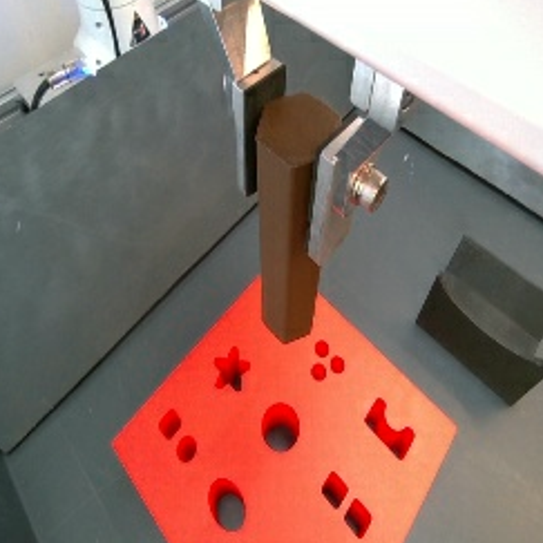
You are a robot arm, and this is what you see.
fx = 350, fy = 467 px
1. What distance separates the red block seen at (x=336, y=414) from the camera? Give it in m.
0.331
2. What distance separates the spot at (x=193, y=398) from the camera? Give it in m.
0.340
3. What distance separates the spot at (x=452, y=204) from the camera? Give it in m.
0.519
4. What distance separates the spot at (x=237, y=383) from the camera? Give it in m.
0.392
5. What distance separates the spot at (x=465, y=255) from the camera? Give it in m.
0.442
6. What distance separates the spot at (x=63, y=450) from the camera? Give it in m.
0.367
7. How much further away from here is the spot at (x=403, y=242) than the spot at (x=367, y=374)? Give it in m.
0.138
